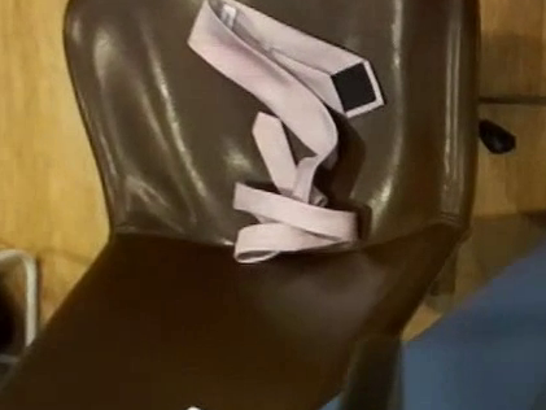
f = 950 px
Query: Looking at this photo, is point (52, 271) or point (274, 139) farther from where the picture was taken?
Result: point (52, 271)
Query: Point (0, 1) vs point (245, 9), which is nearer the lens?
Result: point (245, 9)
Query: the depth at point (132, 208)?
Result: 1.27 m
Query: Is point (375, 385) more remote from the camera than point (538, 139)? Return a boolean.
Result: false
